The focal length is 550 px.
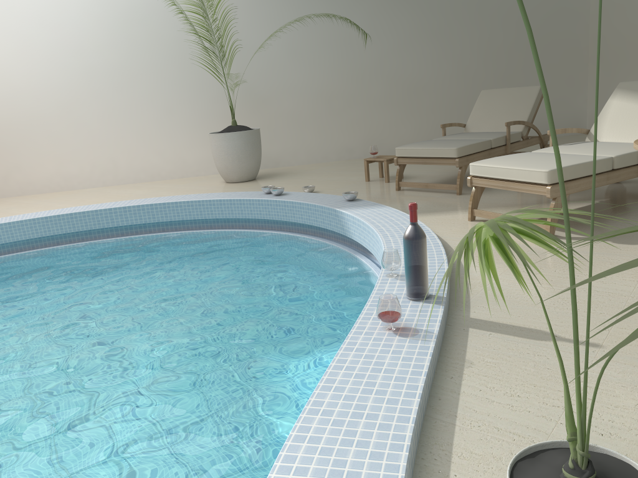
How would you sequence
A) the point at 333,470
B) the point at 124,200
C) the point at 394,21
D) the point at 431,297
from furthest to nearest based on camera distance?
1. the point at 394,21
2. the point at 124,200
3. the point at 431,297
4. the point at 333,470

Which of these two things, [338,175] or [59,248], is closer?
[59,248]

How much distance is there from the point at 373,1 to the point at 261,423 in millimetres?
6945

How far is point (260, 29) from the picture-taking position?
768cm

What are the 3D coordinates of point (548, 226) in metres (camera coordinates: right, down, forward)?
(1.43, -0.08, 3.45)

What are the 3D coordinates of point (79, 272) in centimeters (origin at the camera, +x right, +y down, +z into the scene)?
(-202, 29, 466)

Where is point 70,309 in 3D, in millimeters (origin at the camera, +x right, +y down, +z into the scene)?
(-1705, 486, 3794)

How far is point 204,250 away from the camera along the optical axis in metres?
4.98

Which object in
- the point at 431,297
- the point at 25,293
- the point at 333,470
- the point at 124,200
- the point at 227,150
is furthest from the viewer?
the point at 227,150

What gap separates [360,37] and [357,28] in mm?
830

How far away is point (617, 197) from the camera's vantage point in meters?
4.34

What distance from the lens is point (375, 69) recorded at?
8.00 m

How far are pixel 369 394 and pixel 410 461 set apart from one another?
33cm

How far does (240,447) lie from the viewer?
211 cm

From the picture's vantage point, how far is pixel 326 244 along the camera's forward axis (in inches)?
188

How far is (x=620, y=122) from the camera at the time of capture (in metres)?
4.33

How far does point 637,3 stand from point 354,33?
3.69 metres

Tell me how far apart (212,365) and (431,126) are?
21.0 feet

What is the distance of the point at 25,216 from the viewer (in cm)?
562

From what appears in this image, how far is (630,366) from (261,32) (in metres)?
6.92

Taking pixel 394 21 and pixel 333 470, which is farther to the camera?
pixel 394 21

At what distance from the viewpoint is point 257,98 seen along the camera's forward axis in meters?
7.90

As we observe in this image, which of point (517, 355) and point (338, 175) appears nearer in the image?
point (517, 355)
